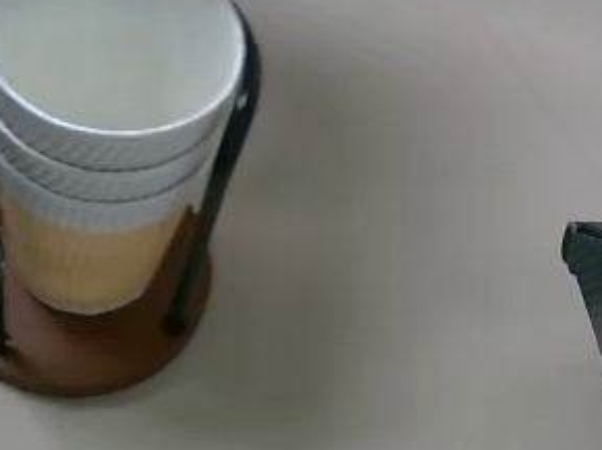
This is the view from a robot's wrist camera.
Prompt: Using depth, how far is the spot at pixel 50,108 from the spot at pixel 127,251?
Response: Approx. 0.063 meters.

Prompt: Measure the straight-line distance from the spot at pixel 30,287 to the spot at pixel 204,314.
Response: Approx. 0.067 meters.

Prompt: Identify the one closer to the camera: the spot at pixel 50,108 or the spot at pixel 127,251.
Response: The spot at pixel 50,108.

Prompt: The spot at pixel 81,152 and the spot at pixel 77,40: distance?
Response: Approx. 0.028 meters.

Prompt: Work out how far the spot at pixel 204,314 is from the camera's viewpoint.
Response: Approx. 0.303 meters.

